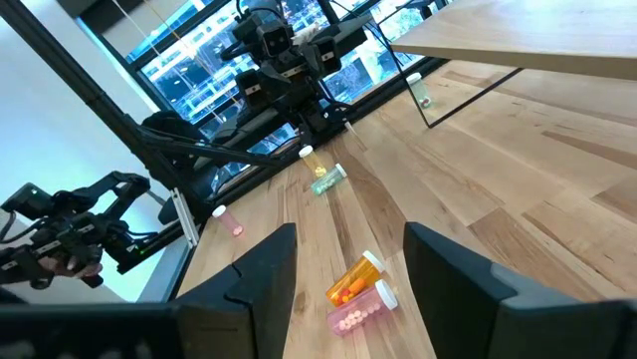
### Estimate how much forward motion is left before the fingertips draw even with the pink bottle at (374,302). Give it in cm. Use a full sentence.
The forward offset of the pink bottle at (374,302) from the gripper's fingertips along the tool axis is 14.7 cm.

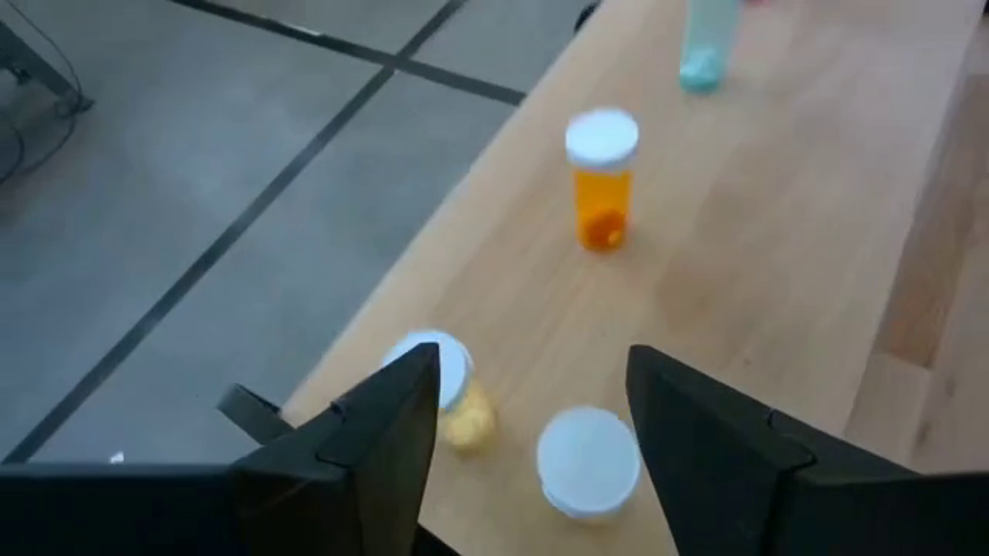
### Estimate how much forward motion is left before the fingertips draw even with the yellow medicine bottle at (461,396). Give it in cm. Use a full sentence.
The forward offset of the yellow medicine bottle at (461,396) from the gripper's fingertips along the tool axis is 2.9 cm.

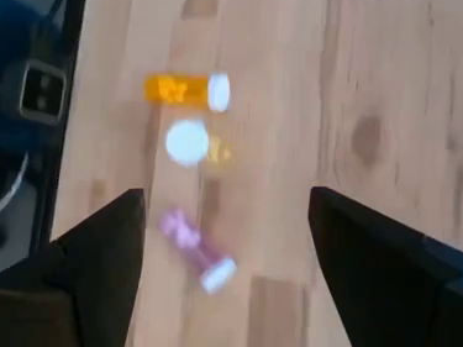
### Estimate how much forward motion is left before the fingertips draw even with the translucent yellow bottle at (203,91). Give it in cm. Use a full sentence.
The forward offset of the translucent yellow bottle at (203,91) from the gripper's fingertips along the tool axis is 19.5 cm.

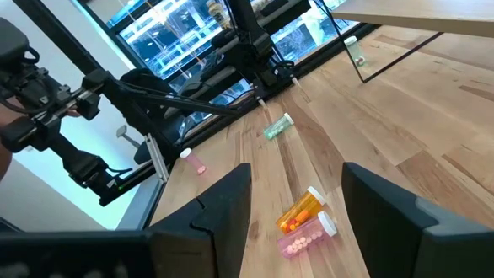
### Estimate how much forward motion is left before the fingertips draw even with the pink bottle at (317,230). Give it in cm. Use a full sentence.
The forward offset of the pink bottle at (317,230) from the gripper's fingertips along the tool axis is 14.9 cm.

